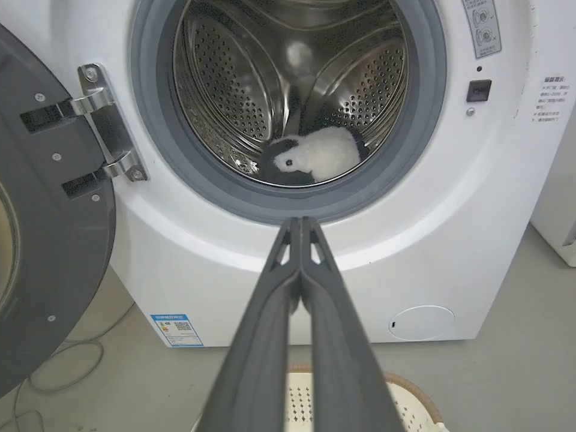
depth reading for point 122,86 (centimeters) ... 33
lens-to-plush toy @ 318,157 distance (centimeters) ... 57
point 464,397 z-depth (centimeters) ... 49
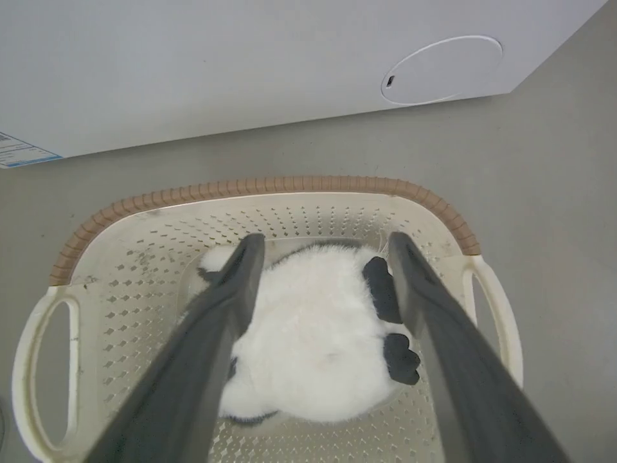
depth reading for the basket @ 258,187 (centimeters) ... 23
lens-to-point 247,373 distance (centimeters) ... 25
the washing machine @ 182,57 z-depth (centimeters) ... 24
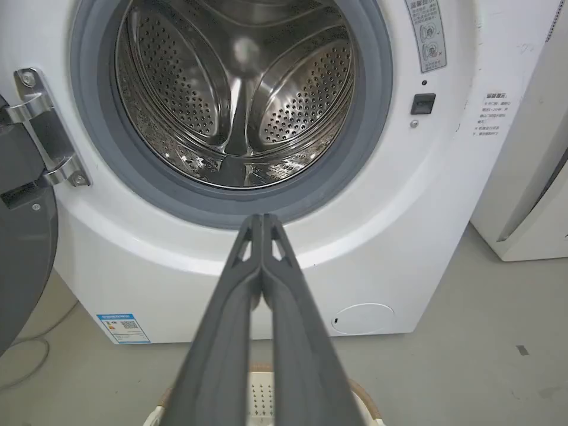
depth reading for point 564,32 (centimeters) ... 51
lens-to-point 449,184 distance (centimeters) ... 36
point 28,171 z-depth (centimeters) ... 28
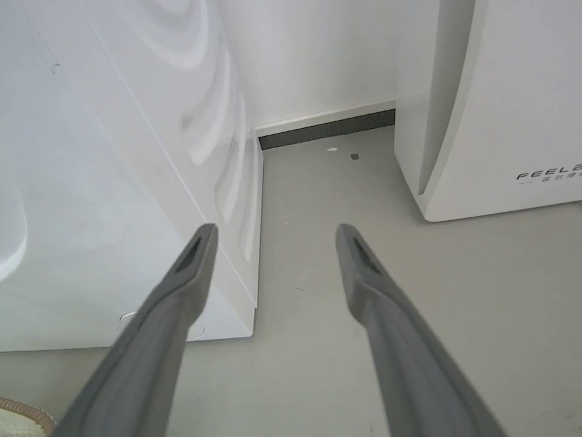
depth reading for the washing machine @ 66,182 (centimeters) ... 21
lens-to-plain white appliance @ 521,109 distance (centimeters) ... 36
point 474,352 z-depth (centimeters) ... 40
